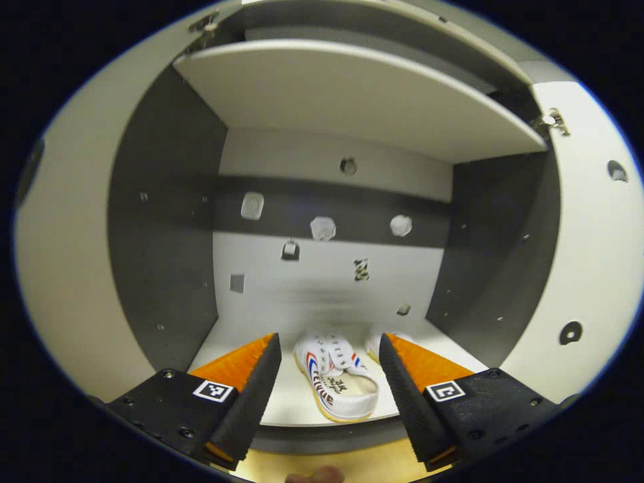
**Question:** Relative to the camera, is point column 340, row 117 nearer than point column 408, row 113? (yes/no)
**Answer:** No.

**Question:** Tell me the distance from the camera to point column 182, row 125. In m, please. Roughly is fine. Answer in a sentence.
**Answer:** The scene depth at point column 182, row 125 is 0.17 m.

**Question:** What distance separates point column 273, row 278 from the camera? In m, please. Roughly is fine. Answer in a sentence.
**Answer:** From the viewpoint of this photo, point column 273, row 278 is 0.38 m away.

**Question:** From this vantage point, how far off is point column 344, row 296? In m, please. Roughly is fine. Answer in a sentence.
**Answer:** Seen from the camera, point column 344, row 296 lies at a depth of 0.41 m.

